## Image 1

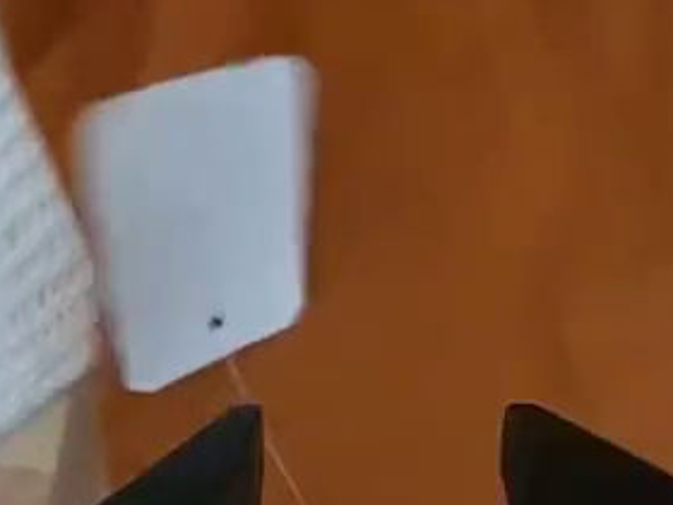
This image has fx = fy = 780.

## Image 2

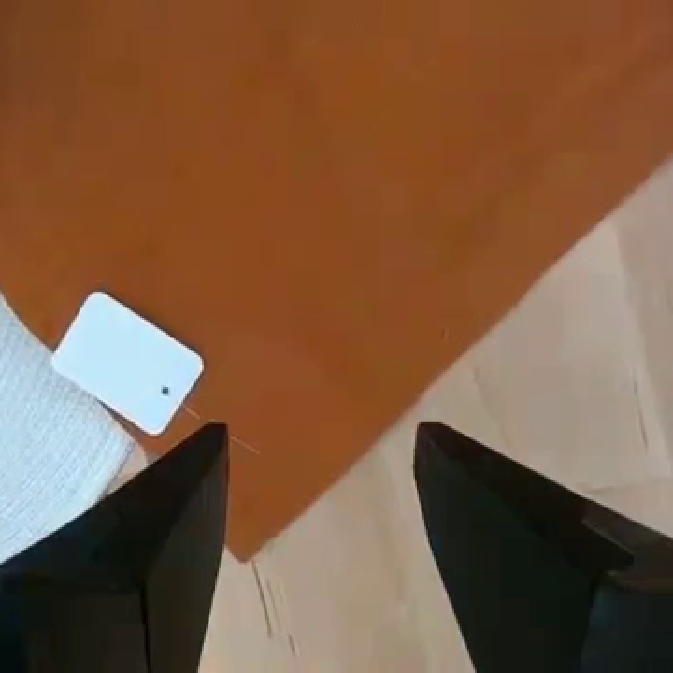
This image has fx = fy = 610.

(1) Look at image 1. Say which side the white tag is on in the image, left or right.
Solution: left
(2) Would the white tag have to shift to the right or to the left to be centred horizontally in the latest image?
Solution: right
